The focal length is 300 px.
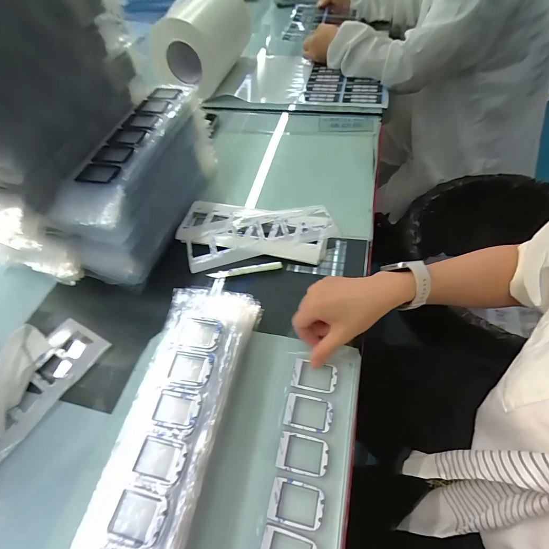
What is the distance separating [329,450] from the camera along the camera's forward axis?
30.3 centimetres

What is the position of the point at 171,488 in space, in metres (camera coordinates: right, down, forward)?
(-0.086, 0.181, 0.246)

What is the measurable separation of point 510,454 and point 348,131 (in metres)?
0.629

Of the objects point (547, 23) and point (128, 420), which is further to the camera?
point (547, 23)

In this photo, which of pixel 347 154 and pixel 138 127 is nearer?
pixel 138 127

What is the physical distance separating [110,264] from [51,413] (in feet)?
0.633

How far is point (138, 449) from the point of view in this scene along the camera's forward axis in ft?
0.879

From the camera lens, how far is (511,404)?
255 millimetres

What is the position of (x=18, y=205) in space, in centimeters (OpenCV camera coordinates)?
(-30.2, -8.0, 37.1)

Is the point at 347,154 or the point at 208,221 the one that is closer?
the point at 208,221

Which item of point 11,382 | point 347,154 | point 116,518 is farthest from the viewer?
point 347,154

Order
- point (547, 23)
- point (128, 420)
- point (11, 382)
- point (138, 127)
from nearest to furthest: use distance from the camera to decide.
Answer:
point (128, 420)
point (11, 382)
point (138, 127)
point (547, 23)

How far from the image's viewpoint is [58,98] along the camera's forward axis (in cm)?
41.9

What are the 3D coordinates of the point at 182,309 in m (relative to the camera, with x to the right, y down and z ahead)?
(-0.106, 0.042, 0.353)

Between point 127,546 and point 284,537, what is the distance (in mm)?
133

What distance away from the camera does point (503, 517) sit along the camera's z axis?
23.4 centimetres

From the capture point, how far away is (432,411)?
50.2 centimetres

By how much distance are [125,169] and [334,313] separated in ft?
1.033

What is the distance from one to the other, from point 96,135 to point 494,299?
598 mm

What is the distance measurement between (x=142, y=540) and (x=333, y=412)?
0.203m

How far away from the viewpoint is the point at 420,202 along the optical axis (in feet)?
2.630

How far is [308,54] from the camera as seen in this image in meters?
0.886

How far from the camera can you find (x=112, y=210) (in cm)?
37.4
